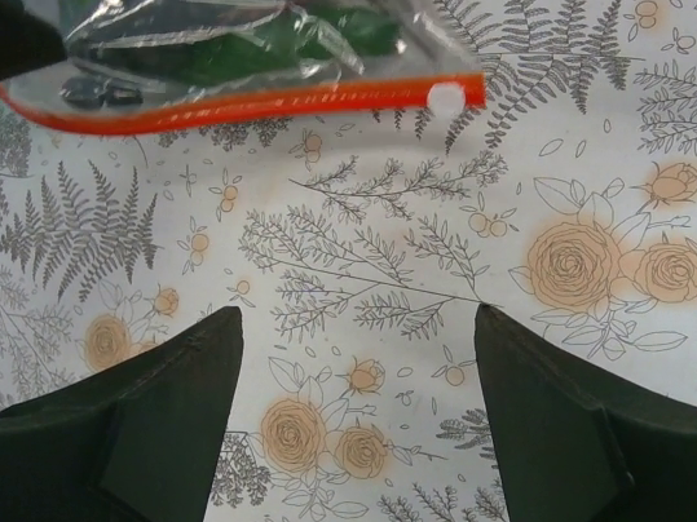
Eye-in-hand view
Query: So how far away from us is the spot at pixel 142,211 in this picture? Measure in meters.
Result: Close to 0.337 meters.
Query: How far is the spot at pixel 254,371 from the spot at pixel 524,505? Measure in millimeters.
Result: Roughly 210 millimeters.
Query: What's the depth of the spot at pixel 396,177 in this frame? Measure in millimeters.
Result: The camera is 270 millimeters from the spot at pixel 396,177.
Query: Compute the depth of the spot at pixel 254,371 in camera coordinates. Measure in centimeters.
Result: 29.4 centimeters.
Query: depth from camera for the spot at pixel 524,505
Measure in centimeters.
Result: Somewhere near 10.6 centimeters.
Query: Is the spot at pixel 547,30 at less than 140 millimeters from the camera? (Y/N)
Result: N.
